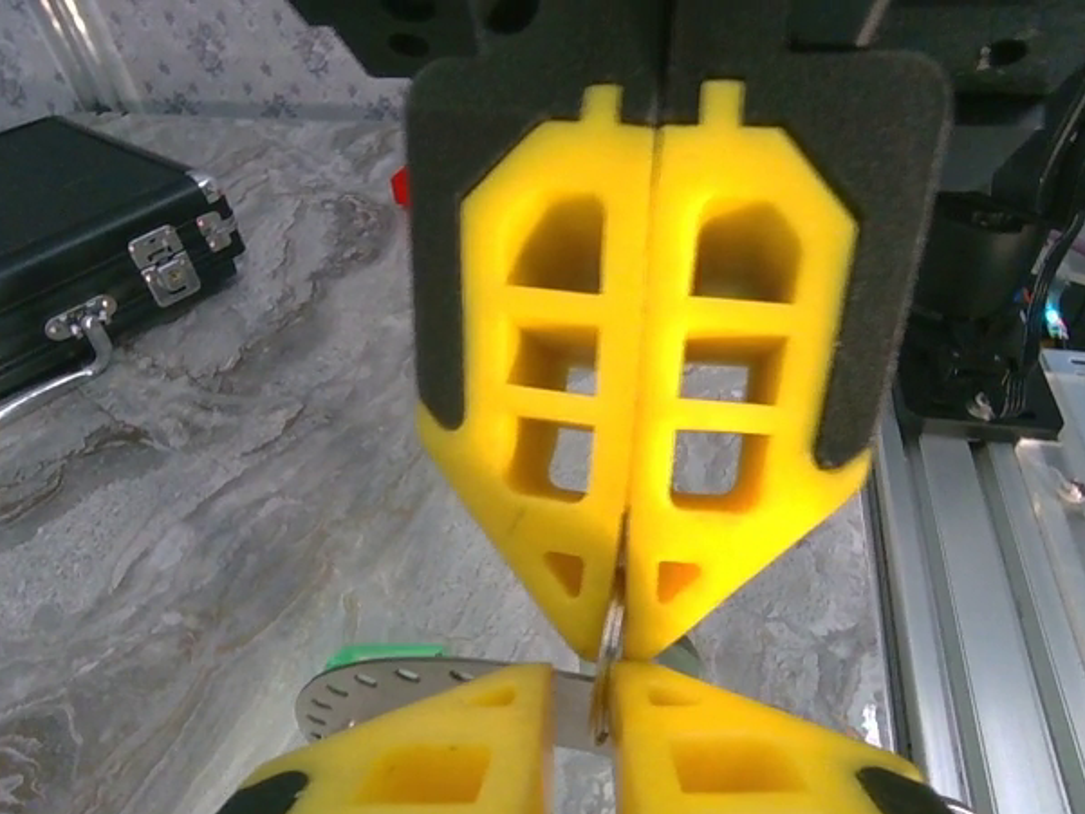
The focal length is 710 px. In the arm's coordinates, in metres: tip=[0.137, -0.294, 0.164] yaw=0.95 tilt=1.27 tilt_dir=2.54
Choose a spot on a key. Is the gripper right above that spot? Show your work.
Key: pixel (618, 683)
Where the gripper would land: (576, 700)
Gap right in the image ~ 0.005 m
Gap up in the image ~ -0.004 m
Image right, in the arm's axes = (cos(yaw), sin(yaw)) = (cos(0.95), sin(0.95)) = (0.582, 0.813)
Image up, in the arm's axes = (-sin(yaw), cos(yaw)) = (-0.813, 0.582)
Move = gap right * image right + gap up * image up = 0.005 * (0.582, 0.813) + (-0.004) * (-0.813, 0.582) = (0.006, 0.002) m
New position = tip + move = (0.137, -0.294) + (0.006, 0.002) = (0.143, -0.292) m
Distance to move = sqrt(0.006**2 + 0.002**2) = 0.006 m
Lined up (within 0.02 m)? 0.006 < 0.02, so yes
